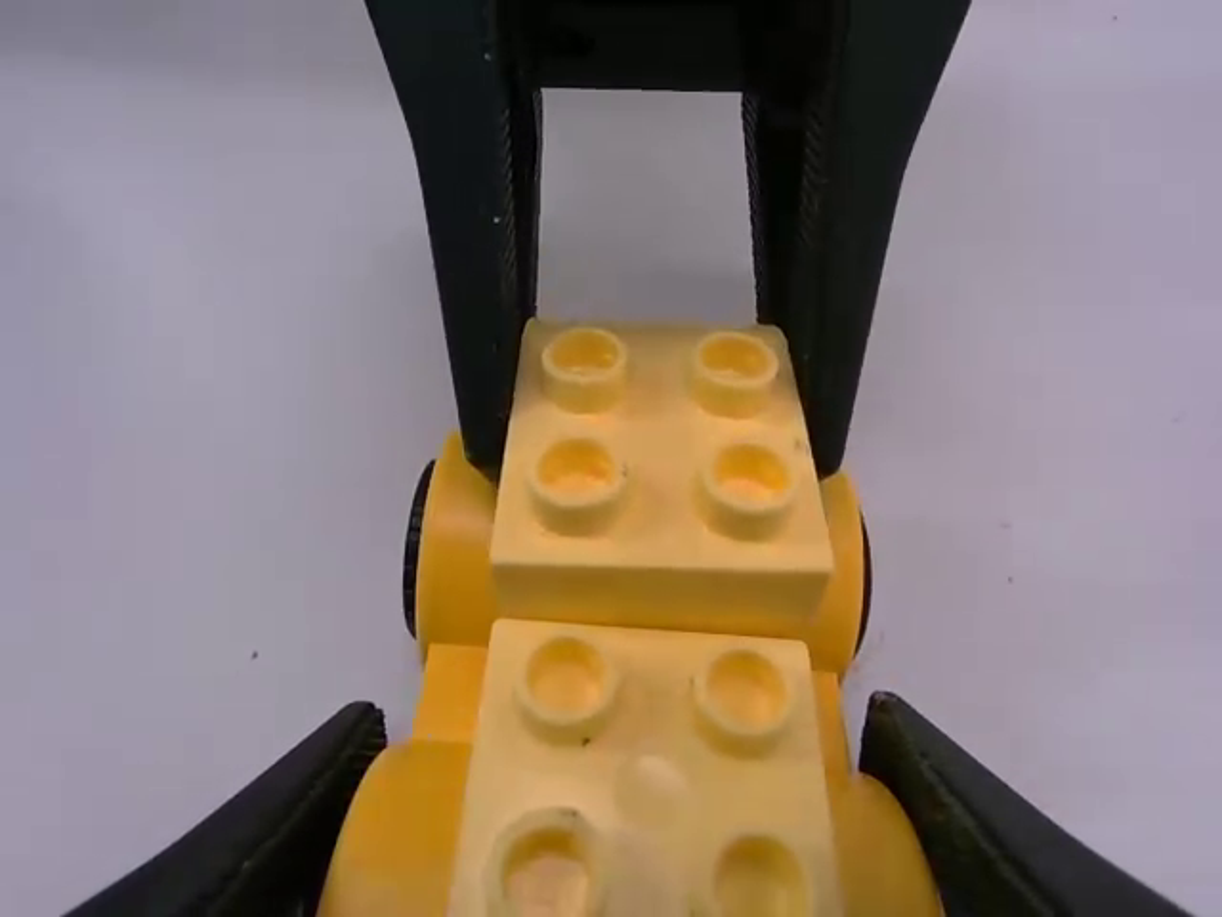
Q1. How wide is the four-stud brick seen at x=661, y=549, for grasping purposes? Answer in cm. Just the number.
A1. 3.3

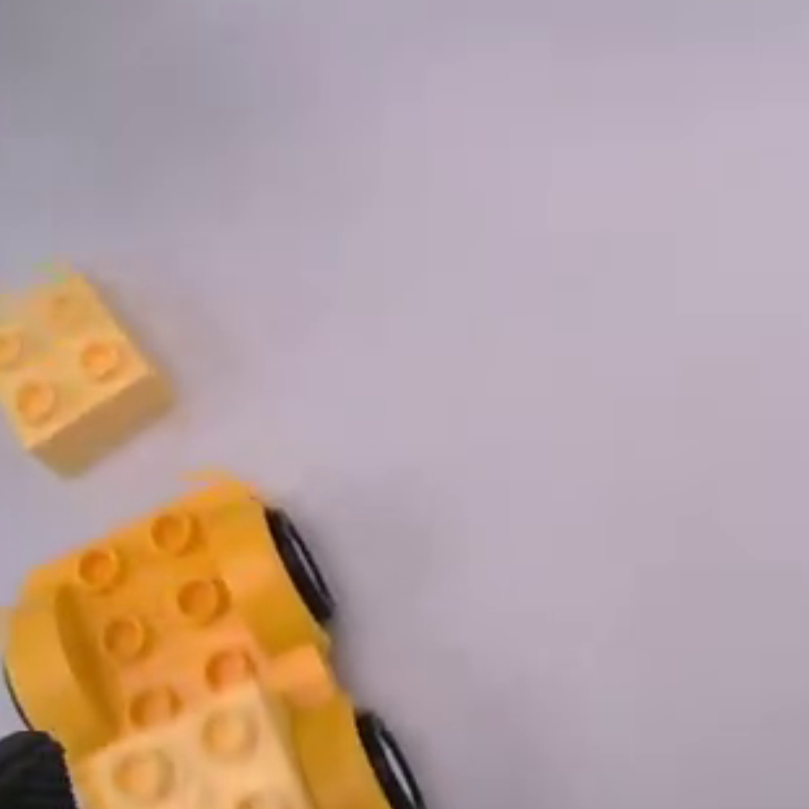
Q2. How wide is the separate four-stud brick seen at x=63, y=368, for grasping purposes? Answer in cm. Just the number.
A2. 3.3

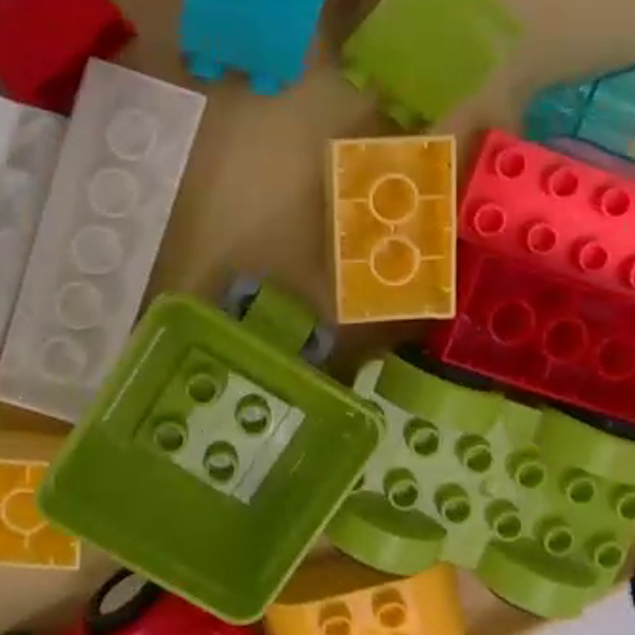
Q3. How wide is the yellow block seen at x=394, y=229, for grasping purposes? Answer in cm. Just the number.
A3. 3.3

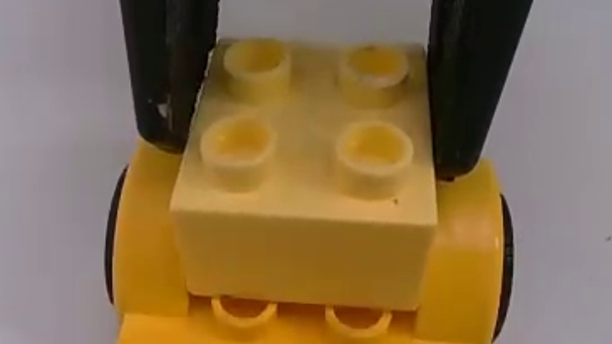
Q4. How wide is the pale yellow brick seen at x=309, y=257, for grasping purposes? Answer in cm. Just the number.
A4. 3.3

